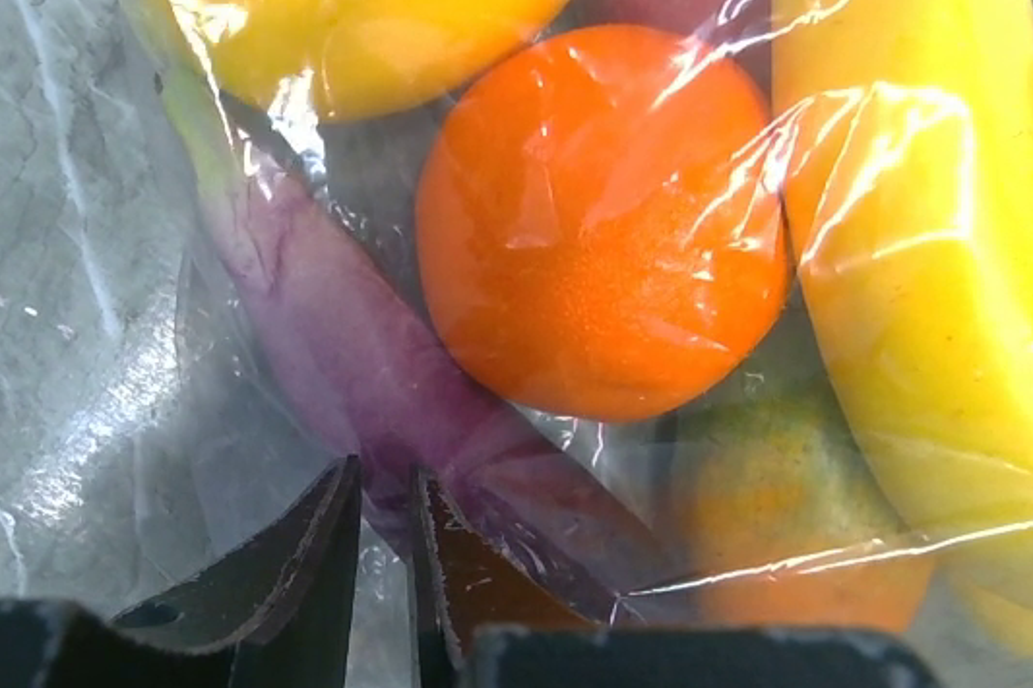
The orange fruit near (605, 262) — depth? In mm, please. Estimated at 128 mm.
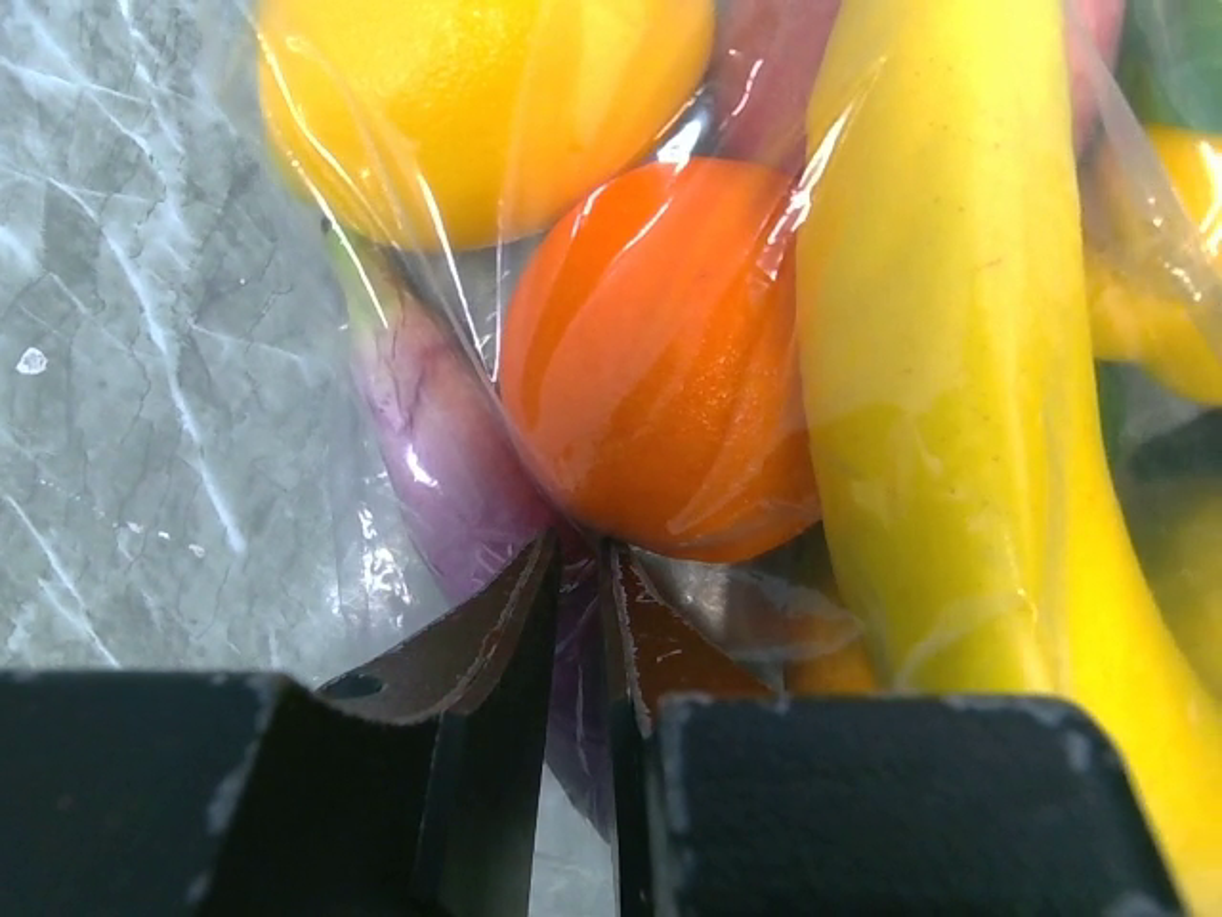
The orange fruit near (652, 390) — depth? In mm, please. Estimated at 132 mm.
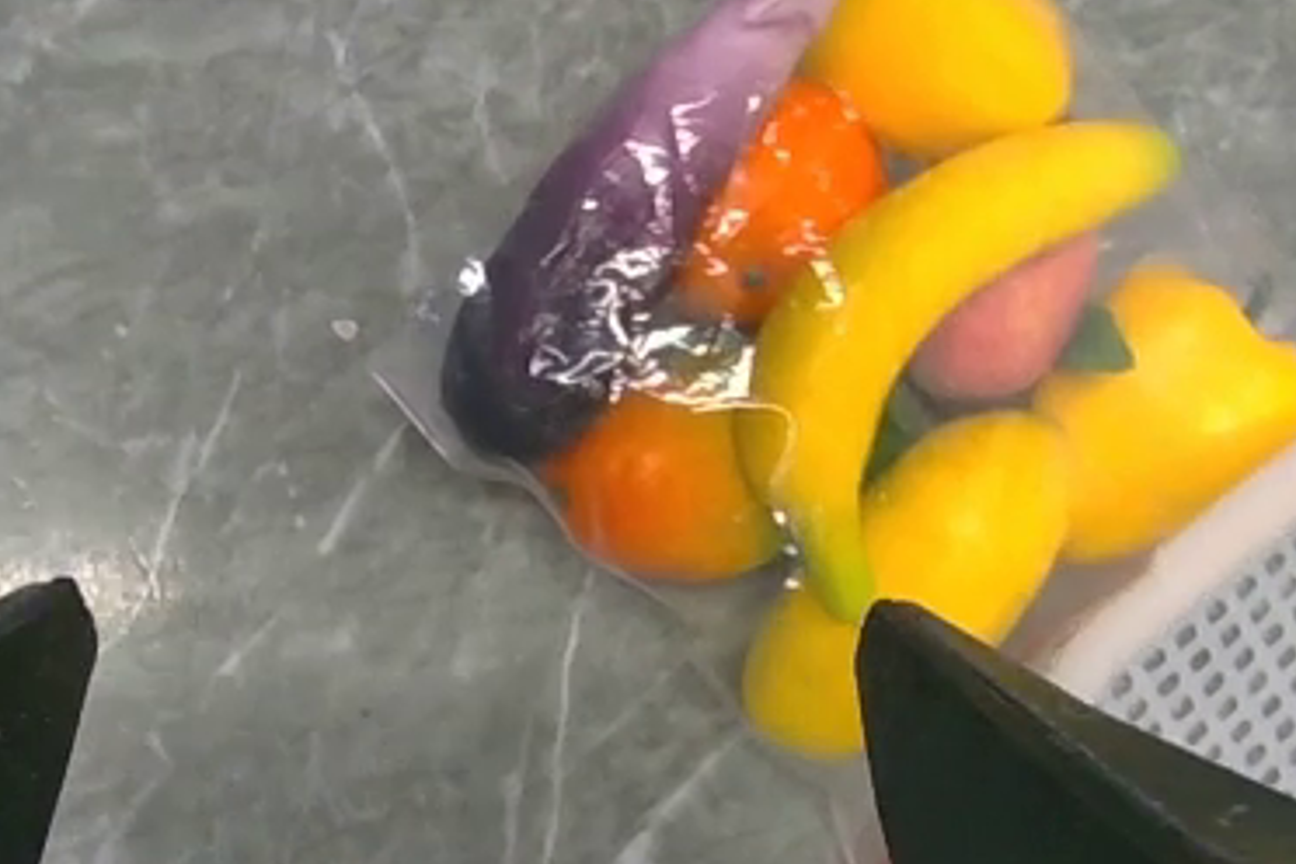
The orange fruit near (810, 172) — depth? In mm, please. Estimated at 365 mm.
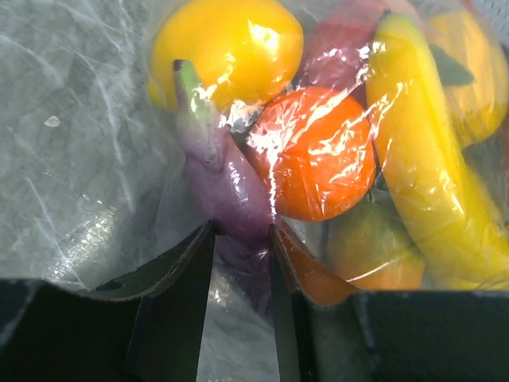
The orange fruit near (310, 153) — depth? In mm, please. Estimated at 150 mm.
